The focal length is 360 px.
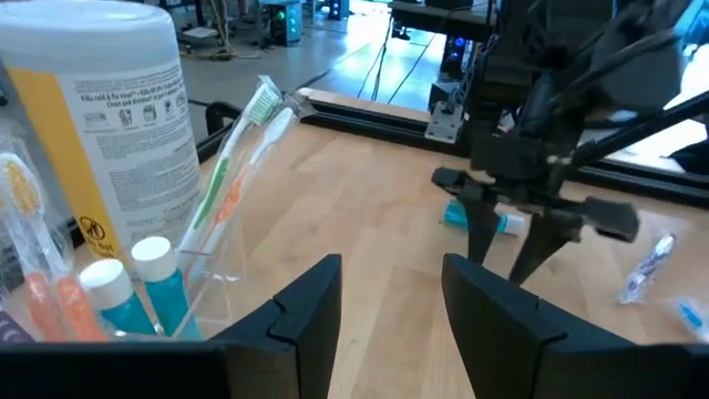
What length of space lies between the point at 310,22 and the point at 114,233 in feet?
18.63

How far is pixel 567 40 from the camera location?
28.6 centimetres

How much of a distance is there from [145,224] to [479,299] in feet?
0.96

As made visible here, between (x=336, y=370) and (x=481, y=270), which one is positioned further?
(x=336, y=370)

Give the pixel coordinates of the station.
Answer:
(390, 310)

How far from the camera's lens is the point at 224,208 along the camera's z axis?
284mm

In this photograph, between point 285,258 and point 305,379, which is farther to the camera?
point 285,258

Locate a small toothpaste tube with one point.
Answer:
[455,214]

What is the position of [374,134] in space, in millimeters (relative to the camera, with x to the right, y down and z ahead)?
(30, -115, 608)

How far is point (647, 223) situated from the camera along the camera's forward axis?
0.46 m

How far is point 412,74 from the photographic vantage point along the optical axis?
3.79 m

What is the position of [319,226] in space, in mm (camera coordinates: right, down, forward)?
(-43, 27, 408)

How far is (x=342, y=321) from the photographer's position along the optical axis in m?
0.31

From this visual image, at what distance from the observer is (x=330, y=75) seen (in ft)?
11.73

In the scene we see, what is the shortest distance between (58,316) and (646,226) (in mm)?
596

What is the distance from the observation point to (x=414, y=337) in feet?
0.98

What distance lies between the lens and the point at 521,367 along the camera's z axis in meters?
0.06

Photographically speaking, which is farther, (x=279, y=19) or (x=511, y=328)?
(x=279, y=19)

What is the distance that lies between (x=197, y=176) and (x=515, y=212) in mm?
374
